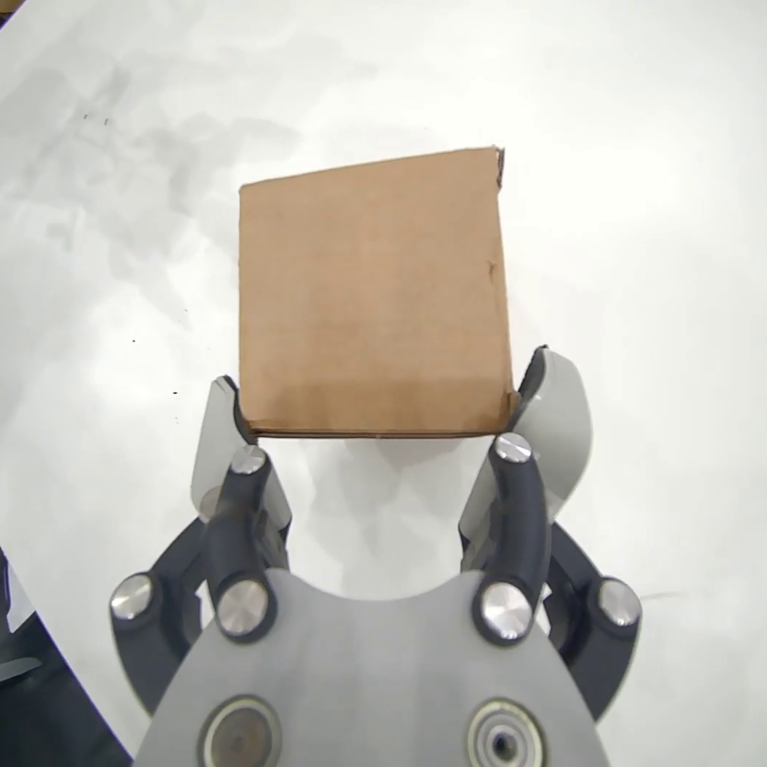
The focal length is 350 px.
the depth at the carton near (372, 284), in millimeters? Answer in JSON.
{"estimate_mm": 99}

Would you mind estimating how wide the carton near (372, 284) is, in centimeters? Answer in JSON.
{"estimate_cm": 7.8}

